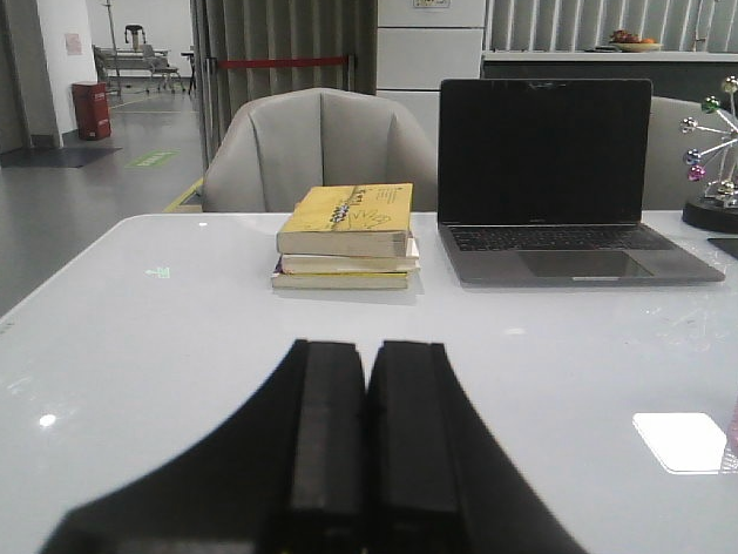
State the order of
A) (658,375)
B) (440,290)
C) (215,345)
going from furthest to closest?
(440,290)
(215,345)
(658,375)

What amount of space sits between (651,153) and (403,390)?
3.735 feet

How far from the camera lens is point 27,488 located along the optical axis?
1.206 feet

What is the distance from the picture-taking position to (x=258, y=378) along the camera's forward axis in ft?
1.580

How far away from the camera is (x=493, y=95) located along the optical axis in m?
0.788

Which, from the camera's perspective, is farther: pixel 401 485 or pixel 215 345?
pixel 215 345

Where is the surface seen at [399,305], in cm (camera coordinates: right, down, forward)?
(3.2, 3.0, 60.6)

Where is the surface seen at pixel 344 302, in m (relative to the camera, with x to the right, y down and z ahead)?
(-0.026, 0.027, 0.615)

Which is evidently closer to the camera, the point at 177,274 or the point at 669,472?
the point at 669,472

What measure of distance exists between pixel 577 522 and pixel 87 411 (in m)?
0.349

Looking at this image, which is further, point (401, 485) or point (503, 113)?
point (503, 113)

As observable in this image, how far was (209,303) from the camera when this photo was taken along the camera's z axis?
0.612 meters

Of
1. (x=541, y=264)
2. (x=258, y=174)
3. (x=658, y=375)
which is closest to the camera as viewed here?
(x=658, y=375)

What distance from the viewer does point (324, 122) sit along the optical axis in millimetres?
1156

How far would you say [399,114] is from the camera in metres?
1.159

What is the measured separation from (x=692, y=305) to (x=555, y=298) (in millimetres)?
138

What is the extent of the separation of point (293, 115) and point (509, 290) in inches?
26.28

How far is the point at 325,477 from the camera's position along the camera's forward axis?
7.7 cm

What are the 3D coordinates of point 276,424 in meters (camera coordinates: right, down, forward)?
(-0.014, 0.022, 0.086)

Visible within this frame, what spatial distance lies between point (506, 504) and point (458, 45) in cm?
315.3

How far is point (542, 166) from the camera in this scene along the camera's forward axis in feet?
2.675

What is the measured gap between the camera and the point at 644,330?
0.558m

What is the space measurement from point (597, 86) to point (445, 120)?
0.216 meters
